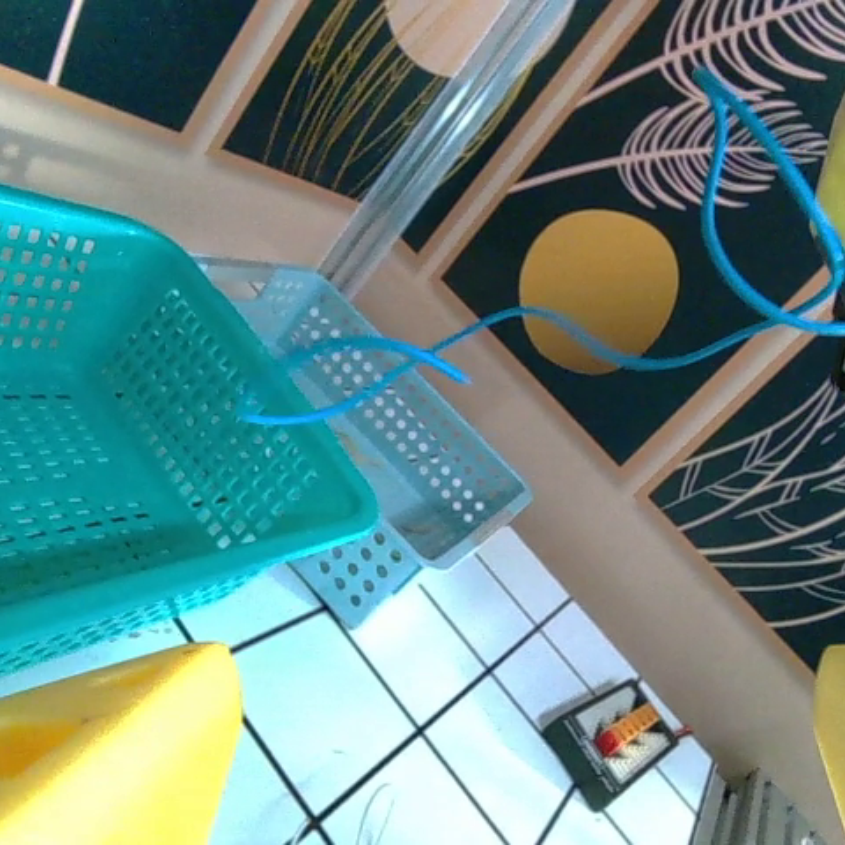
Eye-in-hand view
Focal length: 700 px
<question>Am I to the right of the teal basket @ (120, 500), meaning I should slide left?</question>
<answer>Yes</answer>
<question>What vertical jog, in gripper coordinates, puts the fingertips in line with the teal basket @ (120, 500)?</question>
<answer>Down 14.7 cm</answer>
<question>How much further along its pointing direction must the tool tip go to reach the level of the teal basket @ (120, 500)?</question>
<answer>27.4 cm</answer>
